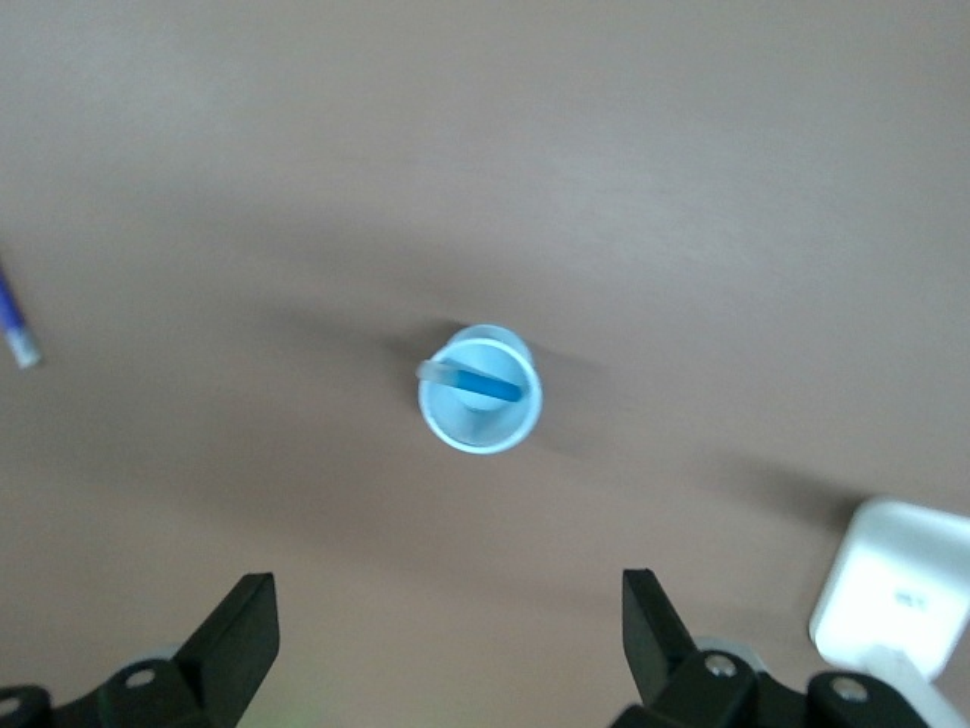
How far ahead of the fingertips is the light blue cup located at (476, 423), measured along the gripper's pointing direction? 337 millimeters in the pointing direction.
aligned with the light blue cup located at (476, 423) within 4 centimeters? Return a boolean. true
